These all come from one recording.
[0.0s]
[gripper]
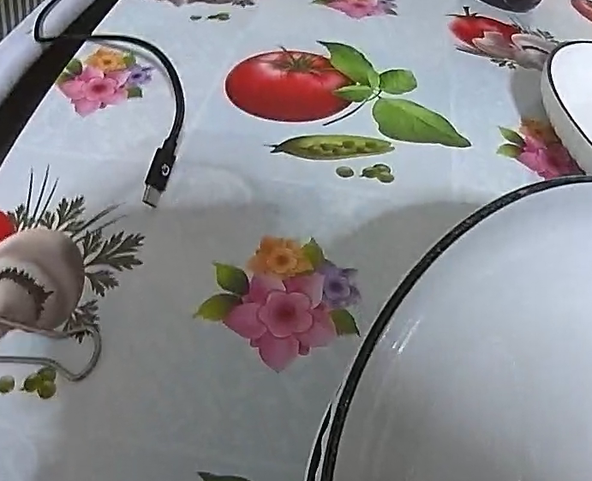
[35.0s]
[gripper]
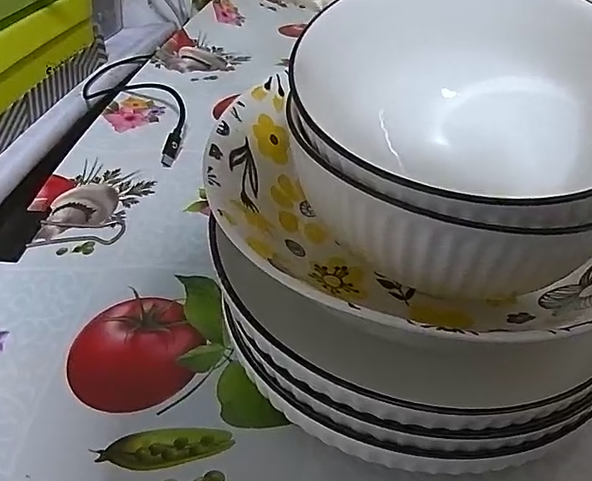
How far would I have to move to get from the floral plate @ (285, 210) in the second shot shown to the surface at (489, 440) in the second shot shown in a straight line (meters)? The estimated distance from the surface at (489, 440) in the second shot shown to the floral plate @ (285, 210) in the second shot shown is 0.117 m.
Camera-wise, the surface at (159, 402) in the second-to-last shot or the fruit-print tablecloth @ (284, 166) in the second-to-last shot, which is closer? Measured from the camera, the closer of the surface at (159, 402) in the second-to-last shot and the fruit-print tablecloth @ (284, 166) in the second-to-last shot is the surface at (159, 402) in the second-to-last shot.
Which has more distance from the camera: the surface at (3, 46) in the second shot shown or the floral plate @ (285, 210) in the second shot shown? Of the floral plate @ (285, 210) in the second shot shown and the surface at (3, 46) in the second shot shown, the one with the larger depth is the surface at (3, 46) in the second shot shown.
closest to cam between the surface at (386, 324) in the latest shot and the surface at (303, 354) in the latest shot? In the comparison between the surface at (386, 324) in the latest shot and the surface at (303, 354) in the latest shot, the closer to the camera is the surface at (386, 324) in the latest shot.
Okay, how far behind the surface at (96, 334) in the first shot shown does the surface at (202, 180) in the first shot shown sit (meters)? Seen from the camera, the surface at (202, 180) in the first shot shown lies further off than the surface at (96, 334) in the first shot shown by about 0.048 m.
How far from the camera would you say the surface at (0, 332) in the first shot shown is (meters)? Along the camera's viewing axis, the surface at (0, 332) in the first shot shown is 0.183 m out.
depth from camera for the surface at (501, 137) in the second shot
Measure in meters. The surface at (501, 137) in the second shot sits 0.193 m from the camera.
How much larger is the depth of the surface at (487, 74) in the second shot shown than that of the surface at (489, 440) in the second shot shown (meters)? With the surface at (489, 440) in the second shot shown set to zero depth, the surface at (487, 74) in the second shot shown sits at 0.052 m.
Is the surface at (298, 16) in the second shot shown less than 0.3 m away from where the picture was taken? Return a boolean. False
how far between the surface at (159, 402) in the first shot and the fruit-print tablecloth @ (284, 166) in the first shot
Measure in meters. The distance of the surface at (159, 402) in the first shot from the fruit-print tablecloth @ (284, 166) in the first shot is about 0.119 m.
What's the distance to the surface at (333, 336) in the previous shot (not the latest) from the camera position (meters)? Measured from the camera, the surface at (333, 336) in the previous shot (not the latest) is 0.187 m away.
